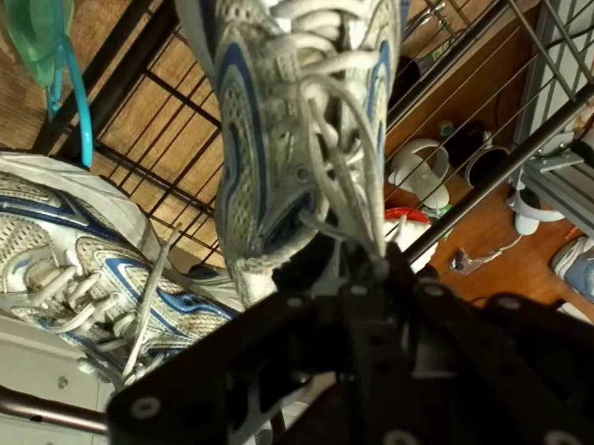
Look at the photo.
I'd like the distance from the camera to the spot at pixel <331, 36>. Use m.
Maybe 0.160 meters.
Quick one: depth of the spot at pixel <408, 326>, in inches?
5.1 inches, roughly.
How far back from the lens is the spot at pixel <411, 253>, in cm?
Its depth is about 41.8 centimeters.
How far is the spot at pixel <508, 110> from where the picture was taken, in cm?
Around 74.3 centimeters.
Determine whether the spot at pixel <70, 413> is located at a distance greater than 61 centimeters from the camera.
No.
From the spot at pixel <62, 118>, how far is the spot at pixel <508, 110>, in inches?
It comes to 25.7 inches.
